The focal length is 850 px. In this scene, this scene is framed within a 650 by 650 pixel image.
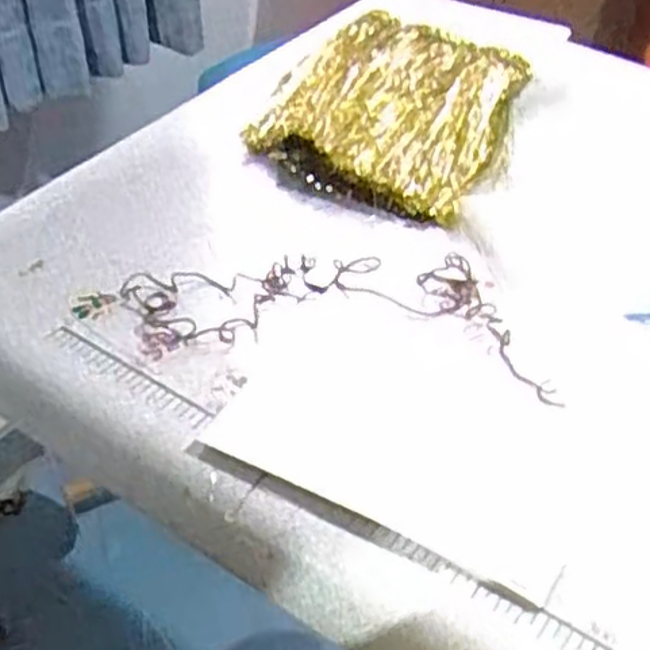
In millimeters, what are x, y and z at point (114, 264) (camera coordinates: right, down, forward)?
(-120, -34, 495)

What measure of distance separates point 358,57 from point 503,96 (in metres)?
0.107

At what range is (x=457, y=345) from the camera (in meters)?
0.445

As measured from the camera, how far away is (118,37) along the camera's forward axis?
953mm

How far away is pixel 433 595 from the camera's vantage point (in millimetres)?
347

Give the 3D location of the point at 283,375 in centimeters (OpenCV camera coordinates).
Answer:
(-2.1, 2.5, 43.3)

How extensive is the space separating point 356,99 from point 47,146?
0.467 m

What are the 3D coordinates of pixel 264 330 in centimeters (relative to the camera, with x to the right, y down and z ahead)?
(-3.3, 0.3, 46.4)

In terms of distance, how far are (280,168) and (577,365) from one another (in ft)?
0.800

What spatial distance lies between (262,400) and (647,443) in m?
0.187

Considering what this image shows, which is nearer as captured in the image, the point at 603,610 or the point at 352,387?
the point at 603,610

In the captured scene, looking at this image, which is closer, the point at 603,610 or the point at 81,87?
the point at 603,610

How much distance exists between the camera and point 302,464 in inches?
15.38

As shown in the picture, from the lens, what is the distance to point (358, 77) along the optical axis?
602mm

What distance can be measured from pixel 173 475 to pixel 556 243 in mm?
262

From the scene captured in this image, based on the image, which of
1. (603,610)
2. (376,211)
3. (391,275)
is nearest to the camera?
(603,610)

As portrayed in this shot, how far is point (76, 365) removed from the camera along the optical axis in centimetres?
44.3

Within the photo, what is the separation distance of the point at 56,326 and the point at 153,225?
0.347ft

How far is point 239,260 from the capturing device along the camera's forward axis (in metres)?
0.502

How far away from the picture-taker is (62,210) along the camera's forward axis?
0.544m

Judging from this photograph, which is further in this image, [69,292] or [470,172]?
[470,172]

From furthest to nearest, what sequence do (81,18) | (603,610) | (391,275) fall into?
(81,18) > (391,275) > (603,610)

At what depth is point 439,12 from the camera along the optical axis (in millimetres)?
704
